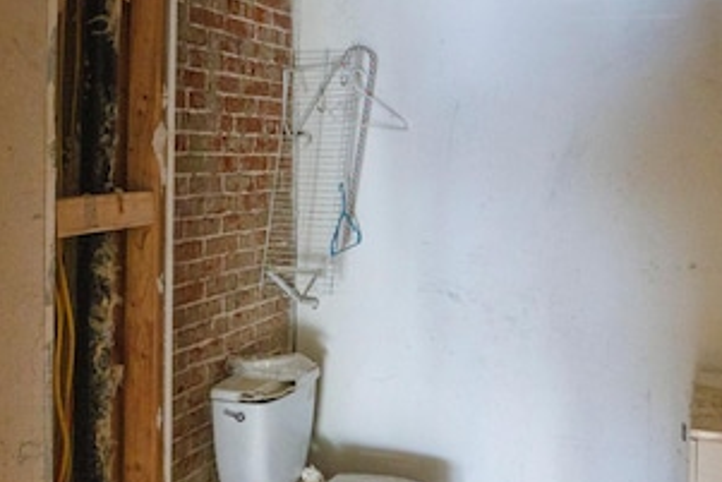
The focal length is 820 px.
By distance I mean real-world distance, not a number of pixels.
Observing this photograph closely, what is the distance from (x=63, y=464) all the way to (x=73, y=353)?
27 centimetres

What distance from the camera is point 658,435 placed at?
9.21 ft

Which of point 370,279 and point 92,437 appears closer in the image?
point 92,437

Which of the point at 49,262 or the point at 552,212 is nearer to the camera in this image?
the point at 49,262

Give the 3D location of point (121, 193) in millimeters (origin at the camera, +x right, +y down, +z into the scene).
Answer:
(-584, -113, 2030)

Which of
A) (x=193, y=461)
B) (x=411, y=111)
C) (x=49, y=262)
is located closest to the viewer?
(x=49, y=262)

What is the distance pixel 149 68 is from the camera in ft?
6.96

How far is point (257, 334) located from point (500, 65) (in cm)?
132

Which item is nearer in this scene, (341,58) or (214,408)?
(214,408)

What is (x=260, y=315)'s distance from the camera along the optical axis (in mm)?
3042

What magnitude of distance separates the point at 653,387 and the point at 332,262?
1287 mm

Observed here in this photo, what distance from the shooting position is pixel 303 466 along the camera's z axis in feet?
9.36

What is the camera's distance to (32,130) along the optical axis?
5.74 feet

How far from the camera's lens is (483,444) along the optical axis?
10.0 feet

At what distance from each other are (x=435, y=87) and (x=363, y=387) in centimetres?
118

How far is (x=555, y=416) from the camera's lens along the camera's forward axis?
116 inches

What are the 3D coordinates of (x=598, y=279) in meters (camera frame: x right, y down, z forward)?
(0.85, 0.14, 2.89)

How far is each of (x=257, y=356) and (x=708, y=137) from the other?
5.68 feet

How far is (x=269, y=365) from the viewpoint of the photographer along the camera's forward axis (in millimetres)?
2778

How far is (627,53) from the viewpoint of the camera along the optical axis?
2.84 metres

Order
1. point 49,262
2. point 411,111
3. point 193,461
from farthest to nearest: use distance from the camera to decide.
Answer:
1. point 411,111
2. point 193,461
3. point 49,262

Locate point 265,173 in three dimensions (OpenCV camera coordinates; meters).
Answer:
(-0.35, -0.24, 3.07)

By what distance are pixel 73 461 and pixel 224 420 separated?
67 cm
